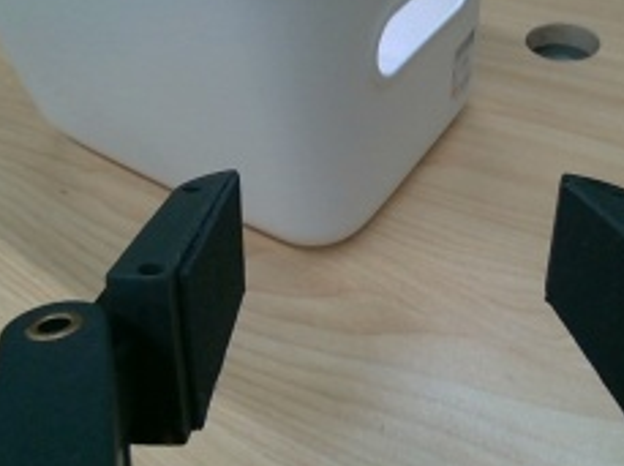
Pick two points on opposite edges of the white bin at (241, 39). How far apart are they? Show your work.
Physical size: about 25.0 cm
Edge pixels: (9, 57), (467, 57)
Apparent size = 467 - 9 = 458 px
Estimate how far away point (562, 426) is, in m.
0.23
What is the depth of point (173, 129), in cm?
27.5
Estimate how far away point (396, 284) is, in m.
0.28
